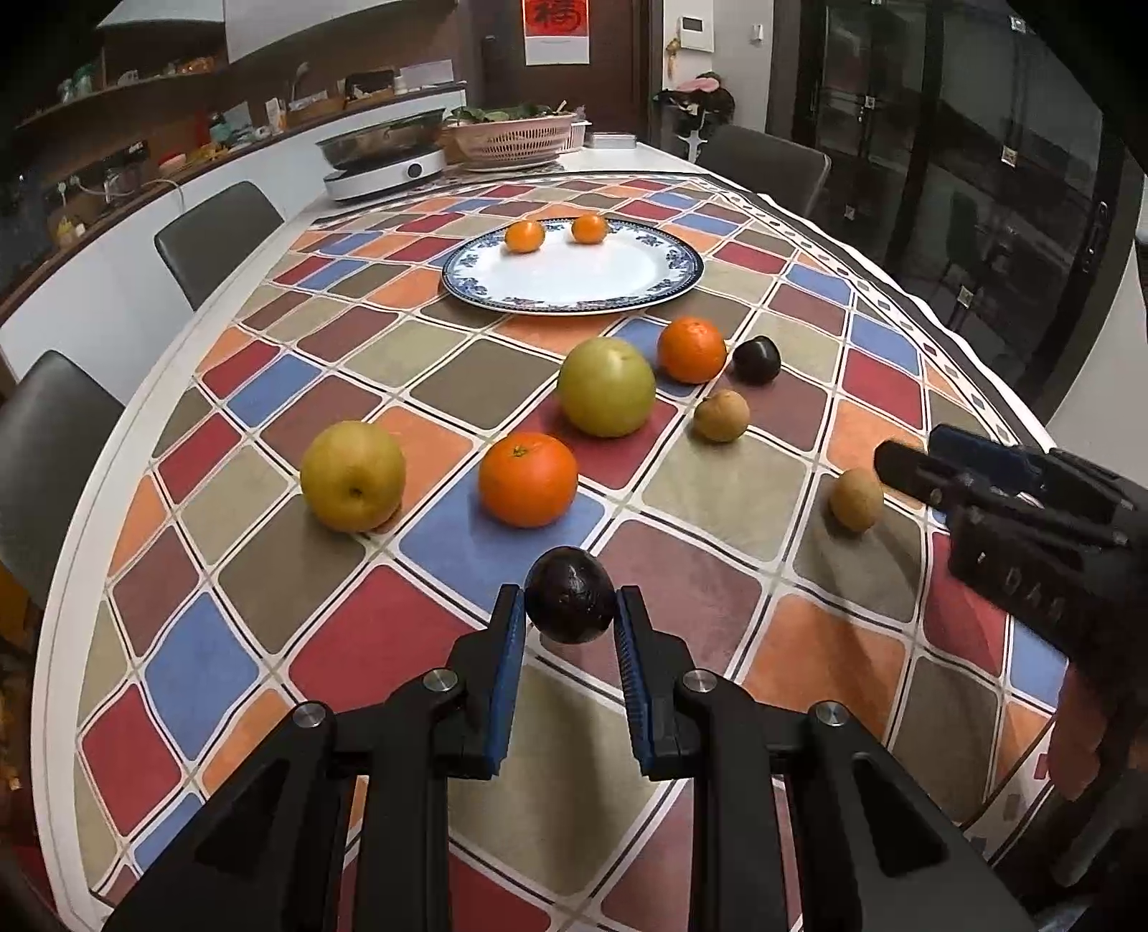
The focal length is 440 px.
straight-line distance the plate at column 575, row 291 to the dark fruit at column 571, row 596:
10 inches
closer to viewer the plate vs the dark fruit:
the dark fruit
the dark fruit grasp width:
1 inch
